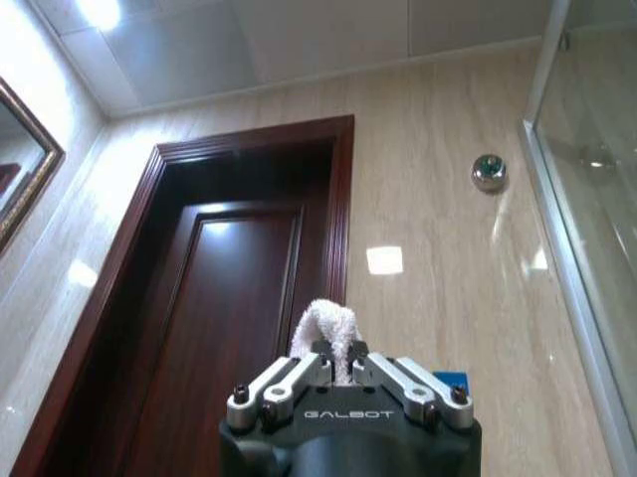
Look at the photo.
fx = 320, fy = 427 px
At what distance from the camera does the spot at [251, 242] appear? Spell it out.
one hundred sixteen centimetres
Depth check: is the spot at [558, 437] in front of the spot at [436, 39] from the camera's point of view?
yep
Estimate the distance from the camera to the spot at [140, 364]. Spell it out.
one hundred three centimetres
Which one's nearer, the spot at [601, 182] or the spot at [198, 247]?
the spot at [601, 182]
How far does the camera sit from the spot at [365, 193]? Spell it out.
one hundred one centimetres
